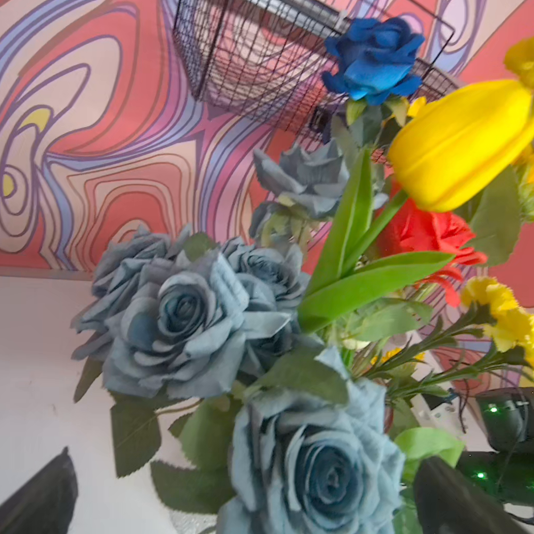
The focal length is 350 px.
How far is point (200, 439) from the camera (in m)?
0.144
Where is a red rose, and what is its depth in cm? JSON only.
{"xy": [418, 230], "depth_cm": 21.5}
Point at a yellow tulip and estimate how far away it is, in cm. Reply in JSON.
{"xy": [473, 130], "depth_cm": 11.3}
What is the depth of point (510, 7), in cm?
52.2
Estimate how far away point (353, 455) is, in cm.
14.8
